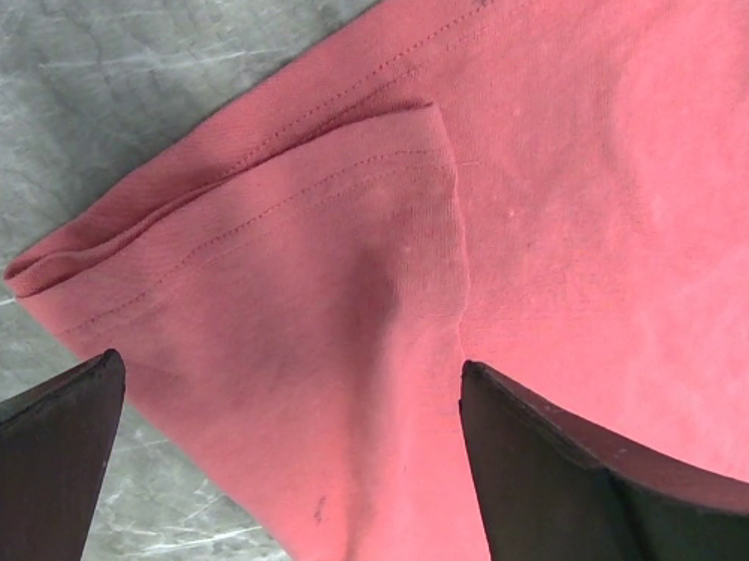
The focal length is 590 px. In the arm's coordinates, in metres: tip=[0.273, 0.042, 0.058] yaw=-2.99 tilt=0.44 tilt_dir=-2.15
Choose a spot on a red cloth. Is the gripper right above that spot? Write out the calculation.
Red cloth: pixel (526, 171)
Spot straight below the gripper: (251, 281)
Offset right in the picture ~ 0.093 m
Offset up in the picture ~ 0.028 m
Picture right, in the arm's axes = (cos(yaw), sin(yaw)) = (cos(-2.99), sin(-2.99)) = (-0.989, -0.151)
Picture up, in the arm's axes = (-sin(yaw), cos(yaw)) = (0.151, -0.989)
Move = offset right * picture right + offset up * picture up = 0.093 * (-0.989, -0.151) + 0.028 * (0.151, -0.989) = (-0.088, -0.042) m
New position = tip + move = (0.273, 0.042) + (-0.088, -0.042) = (0.185, 0.000) m
Distance to move = sqrt((-0.088)**2 + (-0.042)**2) = 0.098 m
Lined up (within 0.02 m)? 0.098 >= 0.02, so no
